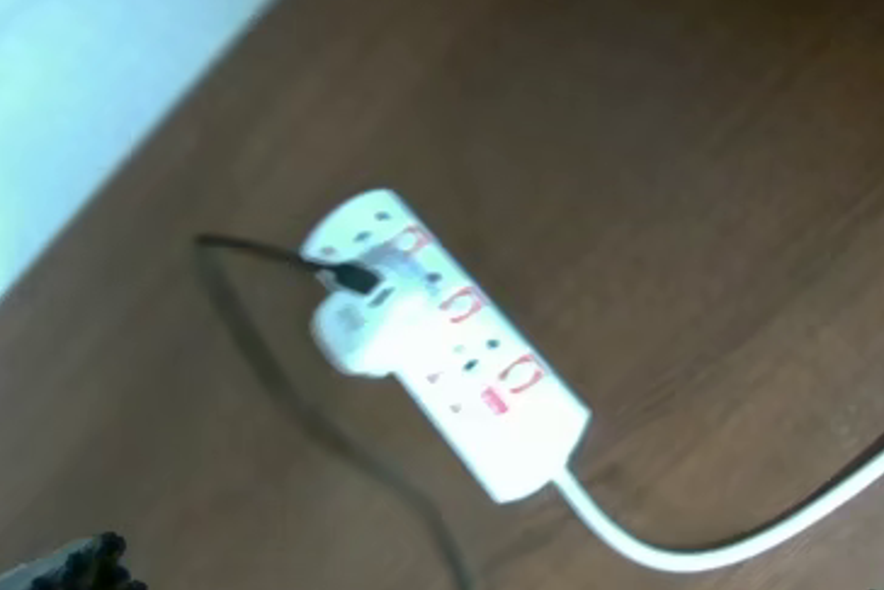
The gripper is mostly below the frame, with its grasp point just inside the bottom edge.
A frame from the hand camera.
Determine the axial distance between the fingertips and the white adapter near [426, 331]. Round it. 0.32 metres or so.
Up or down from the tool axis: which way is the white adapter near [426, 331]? It's down.
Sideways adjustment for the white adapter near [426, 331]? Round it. Roughly 0.05 metres to the left.
